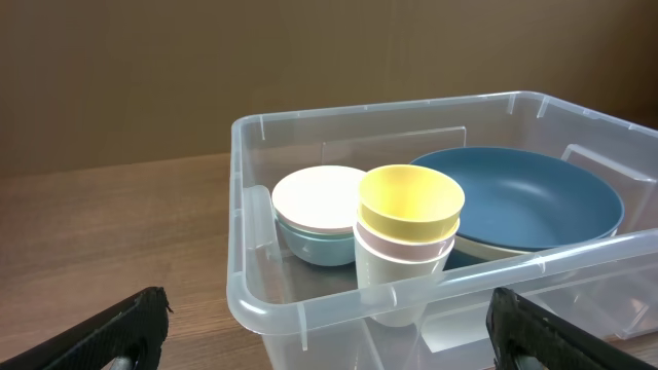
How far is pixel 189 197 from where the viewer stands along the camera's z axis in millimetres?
477

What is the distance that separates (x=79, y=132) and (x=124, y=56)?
0.150m

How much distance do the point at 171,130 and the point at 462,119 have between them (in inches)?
18.11

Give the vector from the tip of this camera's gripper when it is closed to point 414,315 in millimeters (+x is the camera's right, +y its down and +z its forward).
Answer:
(44, 32, 75)

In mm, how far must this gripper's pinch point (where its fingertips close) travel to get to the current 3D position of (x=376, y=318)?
79

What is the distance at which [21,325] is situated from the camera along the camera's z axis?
29.8 cm

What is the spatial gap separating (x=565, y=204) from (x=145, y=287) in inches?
17.53

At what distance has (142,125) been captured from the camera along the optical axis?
0.551 metres

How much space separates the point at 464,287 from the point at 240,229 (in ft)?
0.411

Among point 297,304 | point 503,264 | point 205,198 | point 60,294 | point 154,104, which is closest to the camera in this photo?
point 297,304

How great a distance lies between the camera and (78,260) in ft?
1.212

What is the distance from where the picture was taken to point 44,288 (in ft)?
1.098

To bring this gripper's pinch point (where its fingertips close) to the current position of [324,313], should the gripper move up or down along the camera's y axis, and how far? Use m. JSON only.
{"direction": "down", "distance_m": 0.022}

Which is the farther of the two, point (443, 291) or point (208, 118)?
point (208, 118)

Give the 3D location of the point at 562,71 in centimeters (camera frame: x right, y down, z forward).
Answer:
(48.1, -23.7, 68.3)

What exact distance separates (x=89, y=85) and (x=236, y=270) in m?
0.507

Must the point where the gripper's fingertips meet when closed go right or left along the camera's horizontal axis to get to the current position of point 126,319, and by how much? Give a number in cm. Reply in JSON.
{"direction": "left", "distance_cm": 4.6}

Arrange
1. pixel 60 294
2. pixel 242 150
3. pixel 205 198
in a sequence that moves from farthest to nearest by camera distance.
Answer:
1. pixel 205 198
2. pixel 60 294
3. pixel 242 150

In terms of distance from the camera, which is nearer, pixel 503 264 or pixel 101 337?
pixel 101 337

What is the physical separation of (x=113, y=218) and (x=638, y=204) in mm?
595

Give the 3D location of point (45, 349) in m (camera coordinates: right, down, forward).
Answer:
(-0.052, 0.030, 0.060)

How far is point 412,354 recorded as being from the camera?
0.655 ft

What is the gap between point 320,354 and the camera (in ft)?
0.567

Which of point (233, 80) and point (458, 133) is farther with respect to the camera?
point (233, 80)

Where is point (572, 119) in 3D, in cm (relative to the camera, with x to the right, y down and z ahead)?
(27.7, -7.6, 37.8)

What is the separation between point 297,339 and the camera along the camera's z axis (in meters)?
0.162

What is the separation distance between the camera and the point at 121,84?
514 mm
